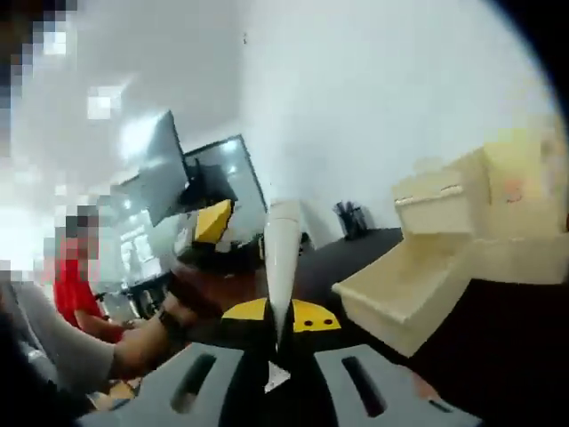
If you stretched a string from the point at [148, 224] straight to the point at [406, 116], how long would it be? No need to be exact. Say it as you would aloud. three thousand seventy-nine millimetres
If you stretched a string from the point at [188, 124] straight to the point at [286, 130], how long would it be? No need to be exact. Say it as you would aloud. one thousand six hundred sixty-six millimetres
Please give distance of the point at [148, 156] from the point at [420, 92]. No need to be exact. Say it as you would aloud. one thousand eighty-nine millimetres
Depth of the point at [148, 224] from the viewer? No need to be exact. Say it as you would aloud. two thousand three hundred thirteen millimetres
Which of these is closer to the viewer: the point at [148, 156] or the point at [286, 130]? the point at [148, 156]
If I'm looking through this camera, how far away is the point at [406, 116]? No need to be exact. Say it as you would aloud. three hundred thirty-six millimetres
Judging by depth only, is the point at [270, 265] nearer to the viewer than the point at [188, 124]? yep
